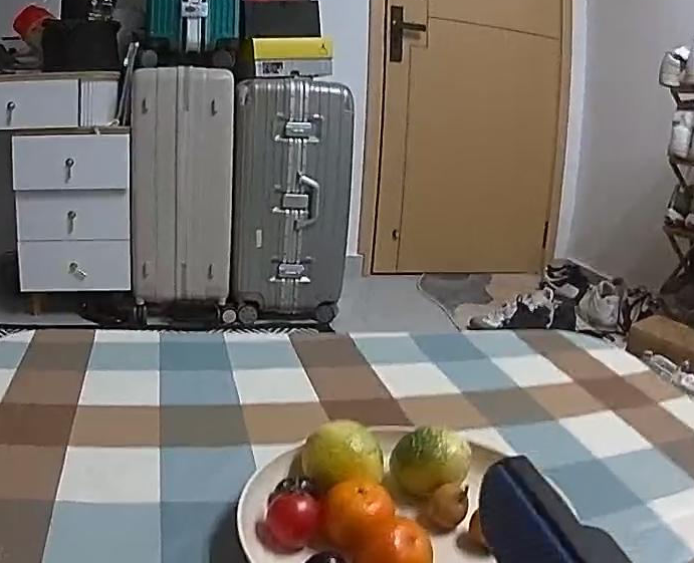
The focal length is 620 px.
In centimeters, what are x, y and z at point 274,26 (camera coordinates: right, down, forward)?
(-20.3, -79.7, 181.3)

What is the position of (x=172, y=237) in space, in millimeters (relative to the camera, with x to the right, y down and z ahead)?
(-514, -132, 1774)

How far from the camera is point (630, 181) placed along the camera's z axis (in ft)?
7.708

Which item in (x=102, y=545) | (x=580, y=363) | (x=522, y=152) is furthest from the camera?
(x=522, y=152)

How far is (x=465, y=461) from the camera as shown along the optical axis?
37.5 centimetres

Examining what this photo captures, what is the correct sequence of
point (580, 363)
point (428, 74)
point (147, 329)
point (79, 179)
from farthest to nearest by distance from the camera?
point (428, 74) → point (147, 329) → point (79, 179) → point (580, 363)

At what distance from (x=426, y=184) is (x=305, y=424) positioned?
7.053 feet

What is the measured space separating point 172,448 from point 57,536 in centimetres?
12.2

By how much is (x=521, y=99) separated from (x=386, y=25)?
69.2cm

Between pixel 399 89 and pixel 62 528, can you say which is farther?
pixel 399 89

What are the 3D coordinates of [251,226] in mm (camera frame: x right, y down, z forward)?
(-283, -166, 1829)

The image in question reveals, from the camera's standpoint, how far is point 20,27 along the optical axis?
66.89 inches

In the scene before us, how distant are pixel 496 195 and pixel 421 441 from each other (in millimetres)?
2394

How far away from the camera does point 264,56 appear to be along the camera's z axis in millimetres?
1816

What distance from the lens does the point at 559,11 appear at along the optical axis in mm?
2485

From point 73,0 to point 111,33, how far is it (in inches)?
6.18

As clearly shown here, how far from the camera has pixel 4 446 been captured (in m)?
0.381

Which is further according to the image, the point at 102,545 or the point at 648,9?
the point at 648,9

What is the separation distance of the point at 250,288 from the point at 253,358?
1318 mm

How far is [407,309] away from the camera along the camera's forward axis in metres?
2.206

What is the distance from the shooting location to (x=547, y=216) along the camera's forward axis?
275.5 cm

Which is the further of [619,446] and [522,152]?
[522,152]

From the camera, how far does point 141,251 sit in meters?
1.765
